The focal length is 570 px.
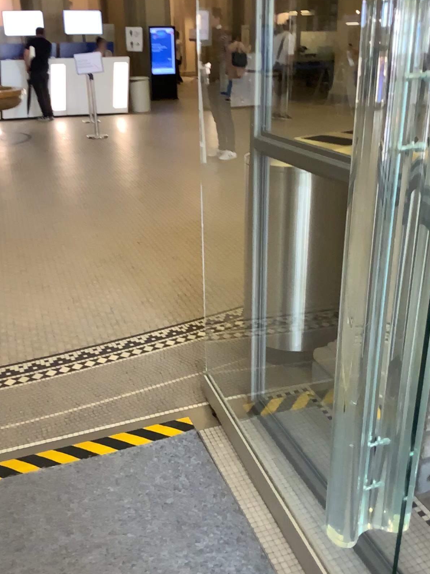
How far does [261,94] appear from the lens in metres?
2.03

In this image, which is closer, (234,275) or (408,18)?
(408,18)

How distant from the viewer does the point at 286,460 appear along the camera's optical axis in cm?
219

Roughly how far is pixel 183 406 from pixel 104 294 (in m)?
1.31

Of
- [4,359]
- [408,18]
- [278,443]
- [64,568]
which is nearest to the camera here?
[408,18]

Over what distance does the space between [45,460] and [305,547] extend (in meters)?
1.03

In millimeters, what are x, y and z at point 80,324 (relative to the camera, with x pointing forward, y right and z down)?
(3248, -762, 212)

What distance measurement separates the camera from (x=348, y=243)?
44.8 inches

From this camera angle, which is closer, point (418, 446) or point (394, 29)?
point (394, 29)

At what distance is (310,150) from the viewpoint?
1727 mm

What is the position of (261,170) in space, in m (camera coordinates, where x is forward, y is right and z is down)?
(2.12, 0.17, -0.43)

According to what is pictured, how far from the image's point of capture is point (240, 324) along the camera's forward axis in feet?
10.7

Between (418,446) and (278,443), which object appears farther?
(278,443)

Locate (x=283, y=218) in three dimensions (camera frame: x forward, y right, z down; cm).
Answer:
(246, 29, -29)

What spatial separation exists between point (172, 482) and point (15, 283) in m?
2.19

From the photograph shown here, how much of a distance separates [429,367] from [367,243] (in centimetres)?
41

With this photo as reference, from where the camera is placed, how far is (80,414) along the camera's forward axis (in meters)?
2.48

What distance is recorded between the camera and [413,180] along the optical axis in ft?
3.56

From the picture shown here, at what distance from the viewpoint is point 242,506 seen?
1.98 m

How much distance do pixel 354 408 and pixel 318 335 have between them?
151 centimetres

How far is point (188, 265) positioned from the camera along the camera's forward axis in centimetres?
406

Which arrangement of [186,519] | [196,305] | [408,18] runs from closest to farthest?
[408,18], [186,519], [196,305]

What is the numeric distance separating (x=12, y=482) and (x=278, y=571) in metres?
1.01
